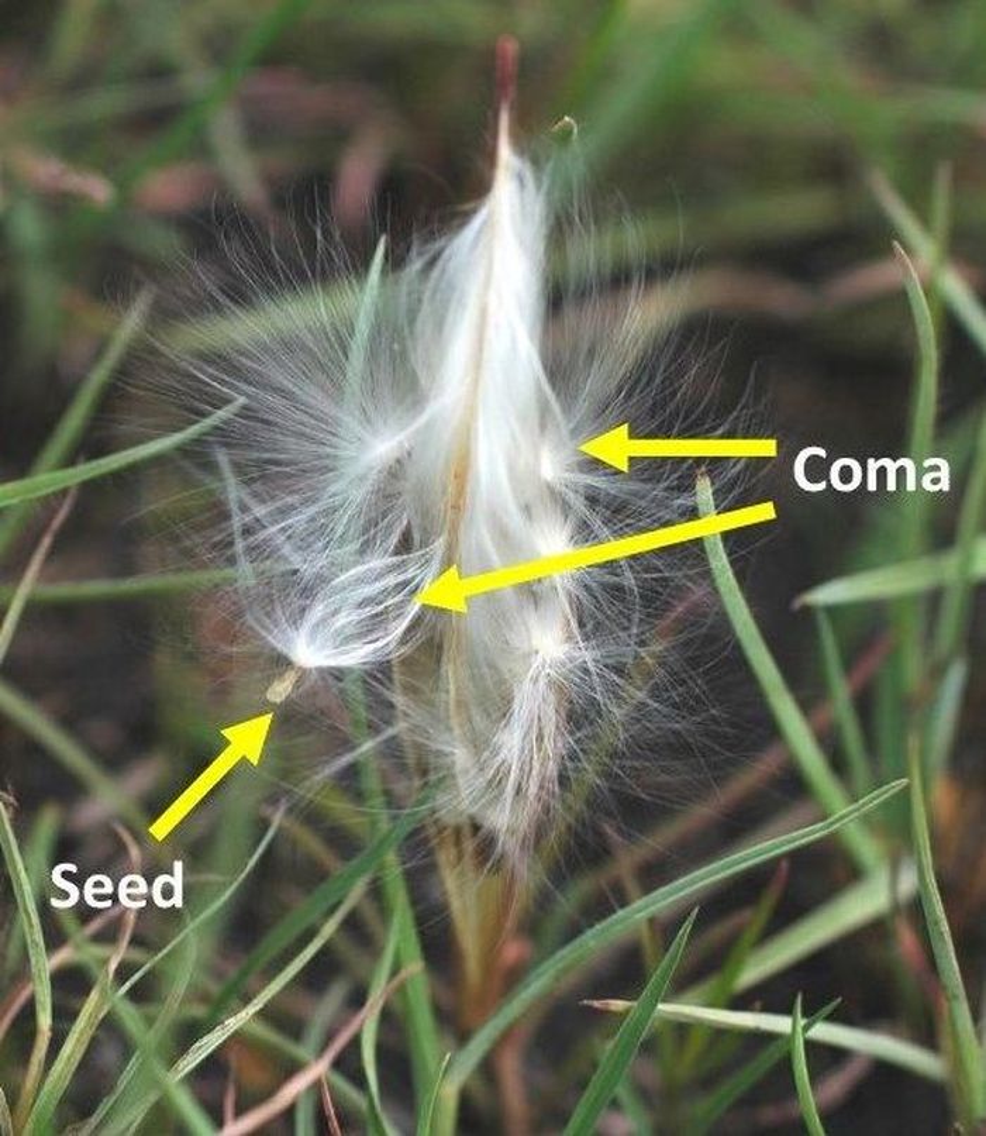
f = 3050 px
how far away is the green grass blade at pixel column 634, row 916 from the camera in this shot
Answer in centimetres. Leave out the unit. 33.4
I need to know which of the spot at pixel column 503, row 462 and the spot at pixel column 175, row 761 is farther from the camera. spot at pixel column 175, row 761
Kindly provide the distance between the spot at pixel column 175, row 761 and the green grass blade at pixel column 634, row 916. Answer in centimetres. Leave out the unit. 10.7
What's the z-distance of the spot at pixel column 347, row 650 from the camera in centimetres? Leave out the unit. 34.4
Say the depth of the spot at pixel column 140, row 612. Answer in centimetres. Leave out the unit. 45.5
